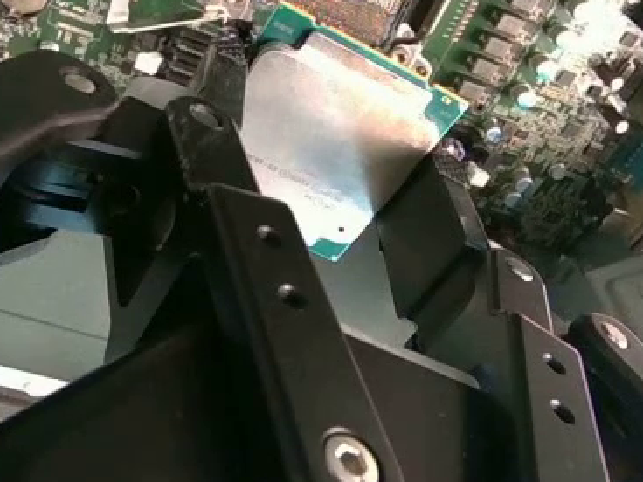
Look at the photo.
The estimated depth of the surface at x=348, y=173 from the camera is 15.0 centimetres.
Measured from the camera, the closer of the surface at x=60, y=420 and the surface at x=23, y=185 is the surface at x=60, y=420.
Along the camera's viewing axis, the surface at x=25, y=364 is 28.4 centimetres out.
The camera is separated from the surface at x=280, y=386 by 6.9 centimetres.
Between the surface at x=490, y=426 and the surface at x=0, y=55, the one that lies farther from the camera is the surface at x=0, y=55.
The real-world distance between the surface at x=60, y=420 and the surface at x=0, y=55 is approximately 25.0 centimetres.
The surface at x=25, y=364 and the surface at x=490, y=426 sit about 24.2 centimetres from each other.
